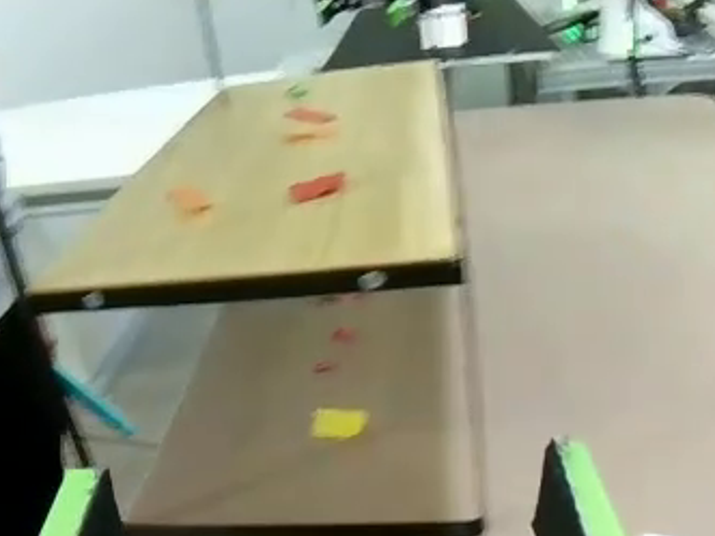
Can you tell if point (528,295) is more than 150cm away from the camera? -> no
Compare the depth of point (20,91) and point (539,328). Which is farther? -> point (20,91)
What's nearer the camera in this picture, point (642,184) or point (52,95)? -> point (642,184)
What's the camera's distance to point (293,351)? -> 57.5cm
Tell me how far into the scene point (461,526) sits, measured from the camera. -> 38.7cm
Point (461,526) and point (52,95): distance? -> 196.5cm
